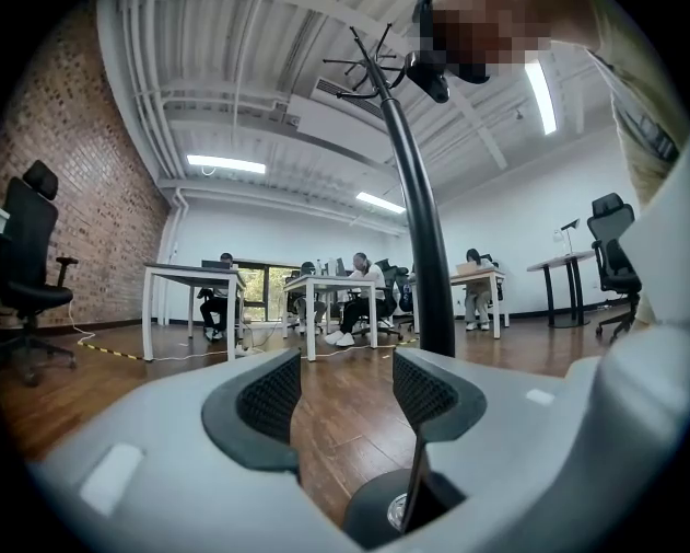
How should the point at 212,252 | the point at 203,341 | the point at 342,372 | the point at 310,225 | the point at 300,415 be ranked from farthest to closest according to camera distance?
the point at 310,225 → the point at 212,252 → the point at 203,341 → the point at 342,372 → the point at 300,415

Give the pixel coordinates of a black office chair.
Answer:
(32, 253)

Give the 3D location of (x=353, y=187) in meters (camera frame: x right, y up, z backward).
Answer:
(0.194, 1.975, -3.398)

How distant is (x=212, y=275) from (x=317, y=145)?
2.18 metres

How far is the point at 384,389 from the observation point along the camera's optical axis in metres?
0.81

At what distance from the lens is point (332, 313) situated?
154.63 inches

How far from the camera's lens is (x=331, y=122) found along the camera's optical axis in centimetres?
159.0

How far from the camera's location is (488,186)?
2.36 m

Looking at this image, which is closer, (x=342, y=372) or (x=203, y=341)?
(x=342, y=372)

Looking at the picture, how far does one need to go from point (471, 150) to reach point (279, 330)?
4.76 metres

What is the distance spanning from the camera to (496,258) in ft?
7.79

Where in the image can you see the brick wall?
[81, 183]

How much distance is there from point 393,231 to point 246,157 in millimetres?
3848

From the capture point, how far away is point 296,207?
3182 millimetres

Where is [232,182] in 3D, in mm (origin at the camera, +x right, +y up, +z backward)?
(-2164, 1793, -2538)

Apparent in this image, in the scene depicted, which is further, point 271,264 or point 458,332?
point 271,264

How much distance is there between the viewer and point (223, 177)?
2.66 metres

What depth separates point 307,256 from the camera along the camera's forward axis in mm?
3867

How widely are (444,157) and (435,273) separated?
136.25 inches

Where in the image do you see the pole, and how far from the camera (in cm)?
[420,249], 22.2 cm
